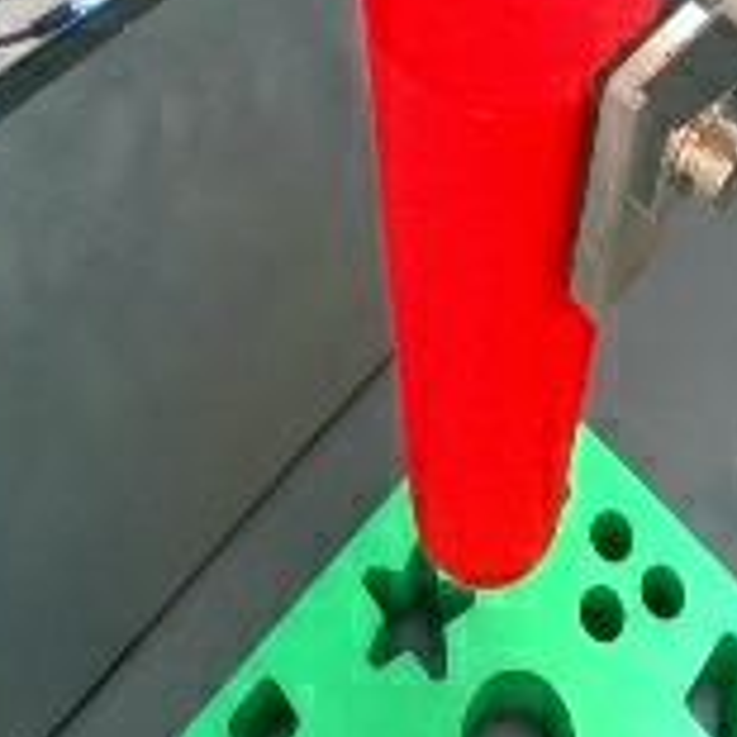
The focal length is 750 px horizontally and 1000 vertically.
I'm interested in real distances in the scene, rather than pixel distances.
Distance between the point at (549, 73) and the point at (596, 211) please
No need to be exact. Reply in plain English. -> The straight-line distance between the point at (549, 73) and the point at (596, 211) is 2 centimetres.
how far away is the point at (406, 87) from the camera in this shot
No need to be exact. Reply in plain English. -> Along the camera's viewing axis, the point at (406, 87) is 12 centimetres out.
Tell me the distance between the camera and the point at (68, 154). No need to be exact. Reply in plain English. -> The point at (68, 154) appears at a camera distance of 41 centimetres.
For this image, determine the depth of the point at (549, 73). No need to be exact. Reply in plain English. -> From the look of it, the point at (549, 73) is 12 centimetres from the camera.
Determine the distance from the point at (625, 534) to the point at (221, 625). No need to be exact. Reply in plain English. -> Straight-line distance, the point at (625, 534) to the point at (221, 625): 23 centimetres.
For this image, determine the depth of the point at (596, 211). No need to be exact. Reply in plain English. -> The point at (596, 211) lies at roughly 12 centimetres from the camera.
